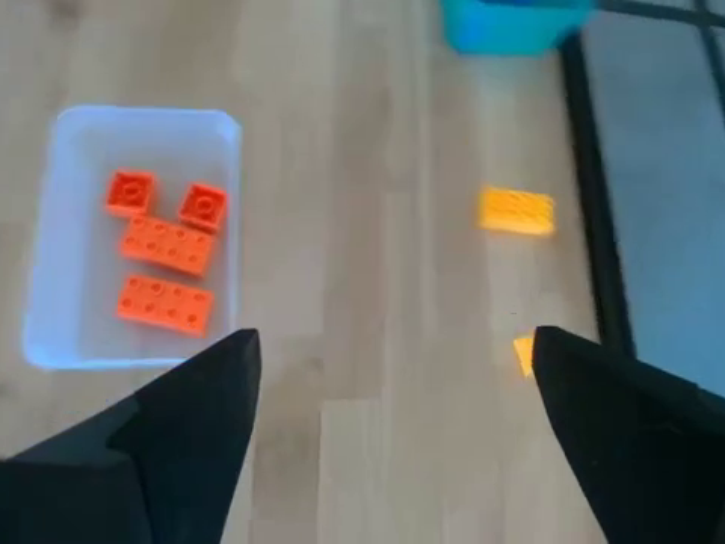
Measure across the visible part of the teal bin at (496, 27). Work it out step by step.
Real span ~ 13.0 cm
Endpoints: (444, 27), (579, 27)
Span in the image = 579 - 444 = 135 px
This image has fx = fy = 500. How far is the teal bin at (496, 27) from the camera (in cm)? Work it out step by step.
Depth = focal length * real span / span in the image = 500 * 13.0 / 135 = 48.1 cm
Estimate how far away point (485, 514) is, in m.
0.376
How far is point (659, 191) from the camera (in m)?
1.458
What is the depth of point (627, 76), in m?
1.591
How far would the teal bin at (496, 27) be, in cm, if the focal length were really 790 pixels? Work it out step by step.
Depth = focal length * real span / span in the image = 790 * 13.0 / 135 = 76.1 cm
